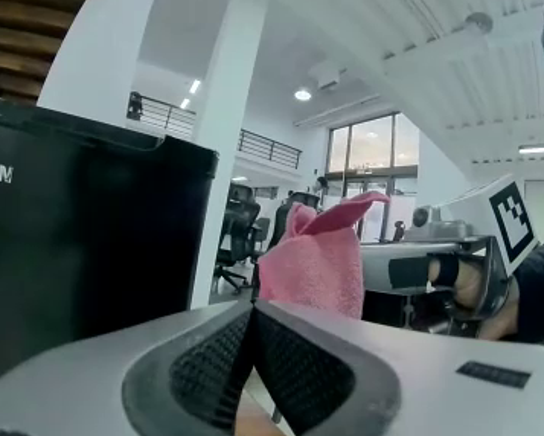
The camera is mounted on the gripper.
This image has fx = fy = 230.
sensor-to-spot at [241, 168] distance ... 24.7 feet
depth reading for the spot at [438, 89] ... 7.3 feet
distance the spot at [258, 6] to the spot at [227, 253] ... 7.0 feet
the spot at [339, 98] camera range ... 20.6 feet
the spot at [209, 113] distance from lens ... 3.5 feet
